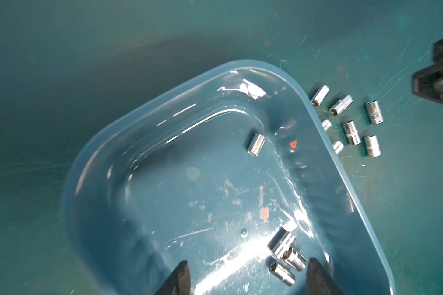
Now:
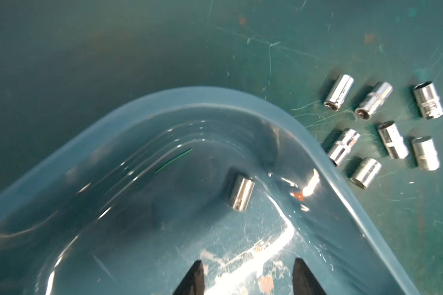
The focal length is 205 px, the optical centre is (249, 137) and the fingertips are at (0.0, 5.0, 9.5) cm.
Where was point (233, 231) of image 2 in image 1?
[248, 170]
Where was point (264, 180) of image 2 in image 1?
[271, 139]
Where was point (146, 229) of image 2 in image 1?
[194, 156]
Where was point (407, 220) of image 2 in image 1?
[360, 191]
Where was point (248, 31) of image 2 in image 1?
[269, 50]
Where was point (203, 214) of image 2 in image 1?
[230, 155]
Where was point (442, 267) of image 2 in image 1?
[383, 233]
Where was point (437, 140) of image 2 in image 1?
[380, 140]
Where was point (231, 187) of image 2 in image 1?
[250, 139]
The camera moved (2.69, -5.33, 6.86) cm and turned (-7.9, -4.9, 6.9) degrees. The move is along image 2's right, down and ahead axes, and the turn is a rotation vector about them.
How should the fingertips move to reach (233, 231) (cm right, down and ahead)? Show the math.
In image 1: (248, 170)
Lens distortion: small
Corrected for the turn = (248, 170) rotated by (7.9, 4.9, -6.9) degrees = (268, 140)
Shift in y = 140 − 231 = -91 px
Pixels from centre = 140 − 137 = 3 px
Depth = (focal length × move down − pixels from centre × move ahead) ÷ shift = (205 × (-5.33) − 3 × 6.86) ÷ (-91) = (-1092.65 − 20.58) ÷ (-91) = -1113.23 ÷ (-91) = 12.2 cm
Right of the camera ≈ -0.9 cm
Down from the camera ≈ 5.2 cm
From the fingertips = (right, down, depth) − fingertips = (-0.9, 5.2, 12.2) − (0.0, 5.0, 9.5) = (-0.9, 0.2, 2.7) cm
Would closing now pinch that exact spot? no
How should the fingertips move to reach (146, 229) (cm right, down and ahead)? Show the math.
In image 1: (194, 156)
Lens distortion: small
Corrected for the turn = (194, 156) rotated by (7.9, 4.9, -6.9) degrees = (214, 133)
Shift in y = 133 − 229 = -96 px
Pixels from centre = 133 − 137 = -4 px
Depth = (focal length × move down − pixels from centre × move ahead) ÷ shift = (205 × (-5.33) − (-4) × 6.86) ÷ (-96) = (-1092.65 − (-27.44)) ÷ (-96) = -1065.21 ÷ (-96) = 11.1 cm
Right of the camera ≈ -5.7 cm
Down from the camera ≈ 4.6 cm
From the fingertips = (right, down, depth) − fingertips = (-5.7, 4.6, 11.1) − (0.0, 5.0, 9.5) = (-5.7, -0.4, 1.6) cm
Would closing now pinch that exact spot? no
